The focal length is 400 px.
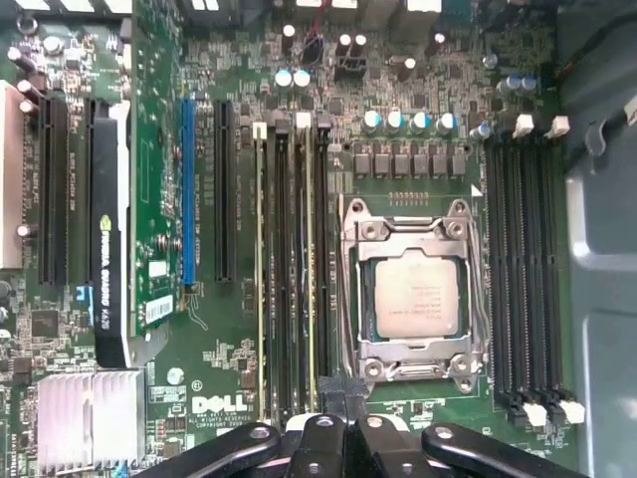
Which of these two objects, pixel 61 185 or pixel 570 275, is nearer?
pixel 61 185

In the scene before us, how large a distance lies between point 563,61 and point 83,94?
254 mm

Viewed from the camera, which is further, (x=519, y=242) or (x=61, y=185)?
(x=519, y=242)

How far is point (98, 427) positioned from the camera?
0.587ft

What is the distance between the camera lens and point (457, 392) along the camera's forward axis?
207mm

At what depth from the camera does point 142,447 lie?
0.615 feet

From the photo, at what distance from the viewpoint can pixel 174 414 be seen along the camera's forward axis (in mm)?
193

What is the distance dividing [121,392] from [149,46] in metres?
0.149

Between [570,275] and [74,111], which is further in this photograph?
[570,275]

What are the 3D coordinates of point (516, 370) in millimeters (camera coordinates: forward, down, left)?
(207, 67, -105)

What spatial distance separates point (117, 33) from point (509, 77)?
206 millimetres

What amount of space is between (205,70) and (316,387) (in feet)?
0.562

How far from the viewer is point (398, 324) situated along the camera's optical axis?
0.653 feet

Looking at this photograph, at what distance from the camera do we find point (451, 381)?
207mm

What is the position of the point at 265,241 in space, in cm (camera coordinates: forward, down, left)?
(19.8, -0.2, 2.6)

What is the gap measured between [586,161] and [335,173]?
0.135 m

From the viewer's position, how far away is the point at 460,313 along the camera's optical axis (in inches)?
8.10

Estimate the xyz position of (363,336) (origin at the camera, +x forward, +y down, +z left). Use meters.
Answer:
(0.200, 0.046, -0.024)

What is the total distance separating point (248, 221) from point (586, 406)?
0.205 m

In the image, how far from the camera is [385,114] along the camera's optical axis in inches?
8.29

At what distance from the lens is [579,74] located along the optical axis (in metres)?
0.206
